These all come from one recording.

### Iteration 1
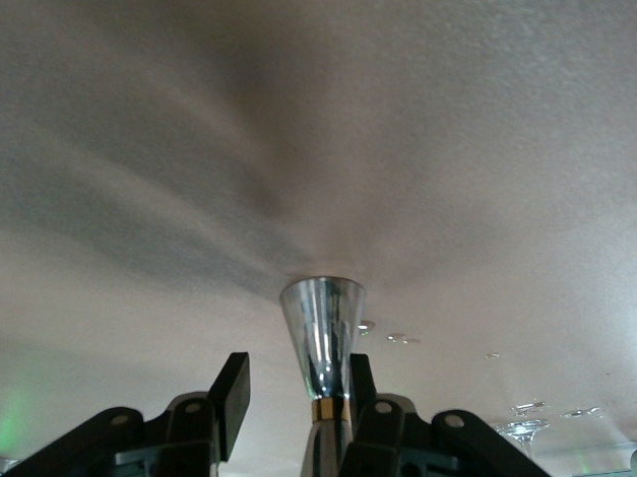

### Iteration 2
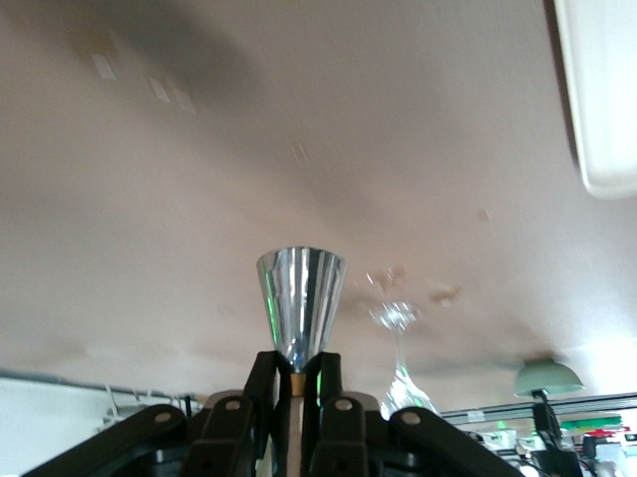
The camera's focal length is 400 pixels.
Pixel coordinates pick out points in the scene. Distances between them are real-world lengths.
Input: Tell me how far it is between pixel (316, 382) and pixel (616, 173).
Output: around 26.8 cm
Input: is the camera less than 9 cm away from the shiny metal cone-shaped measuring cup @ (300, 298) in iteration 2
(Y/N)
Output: N
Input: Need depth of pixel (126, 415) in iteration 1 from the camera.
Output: around 11.1 cm
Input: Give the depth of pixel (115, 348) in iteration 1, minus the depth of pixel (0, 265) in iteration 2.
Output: -14.2 cm
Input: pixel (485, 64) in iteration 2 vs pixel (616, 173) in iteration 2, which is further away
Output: pixel (616, 173) in iteration 2
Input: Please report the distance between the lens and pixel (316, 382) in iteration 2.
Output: around 14.7 cm
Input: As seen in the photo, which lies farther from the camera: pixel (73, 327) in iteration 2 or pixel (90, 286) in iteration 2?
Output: pixel (73, 327) in iteration 2
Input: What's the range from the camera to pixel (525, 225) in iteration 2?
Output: around 33.5 cm
